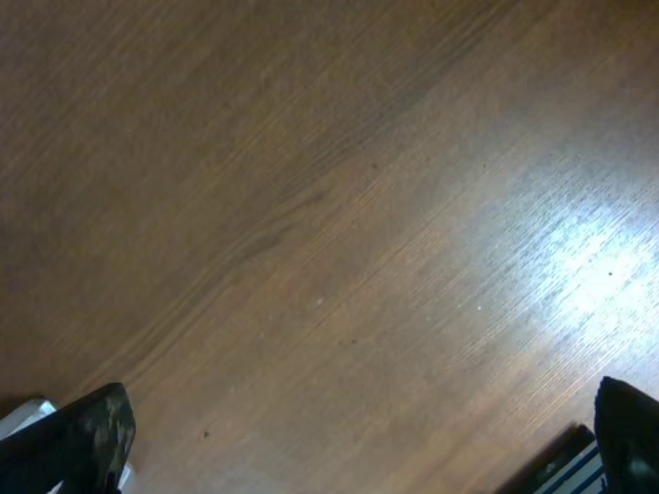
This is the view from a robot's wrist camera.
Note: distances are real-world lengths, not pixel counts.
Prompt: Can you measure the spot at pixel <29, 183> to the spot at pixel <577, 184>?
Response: 43.1 centimetres

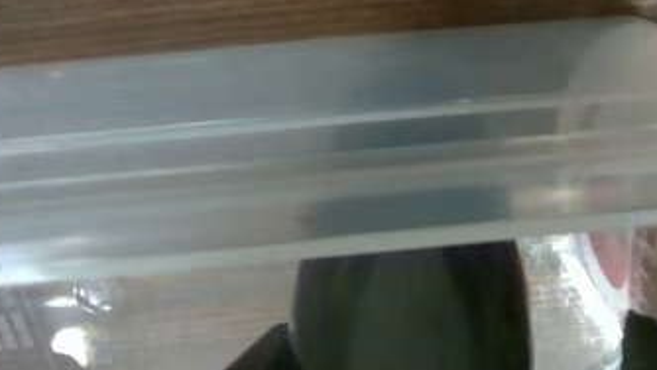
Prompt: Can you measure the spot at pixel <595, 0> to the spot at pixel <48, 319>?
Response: 15.9 centimetres

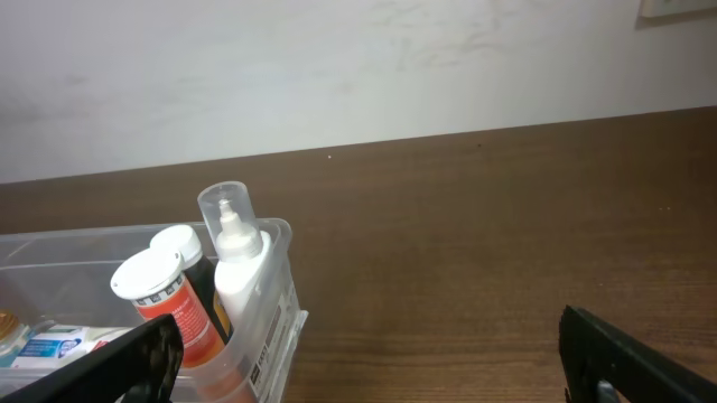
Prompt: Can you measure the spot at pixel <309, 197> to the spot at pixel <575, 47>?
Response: 42.8 centimetres

